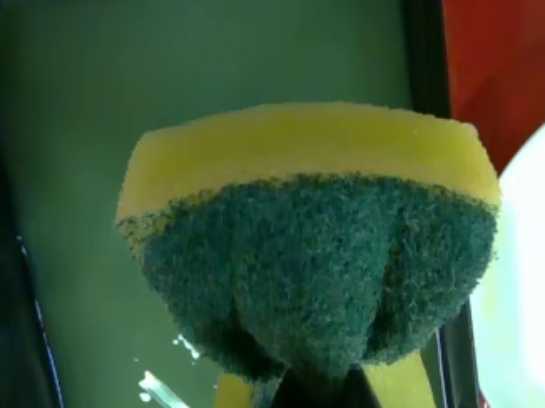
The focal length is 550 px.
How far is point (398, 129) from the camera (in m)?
0.074
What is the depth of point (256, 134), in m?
0.075
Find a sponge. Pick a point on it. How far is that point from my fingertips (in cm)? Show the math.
Where the fingertips would meet: at (325, 392), depth: about 9.5 cm
Sponge: at (308, 209), depth: about 7.1 cm
Ahead = object depth - fingertip depth = 7.1 - 9.5 = -2.4 cm
Right of the fingertips: about -0.2 cm
Down from the fingertips: about -3.2 cm
Total distance = sqrt(ahead^2 + right^2 + down^2) = sqrt((-2.4)^2 + (-0.2)^2 + (-3.2)^2) = 4.0 cm
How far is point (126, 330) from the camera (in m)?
0.240
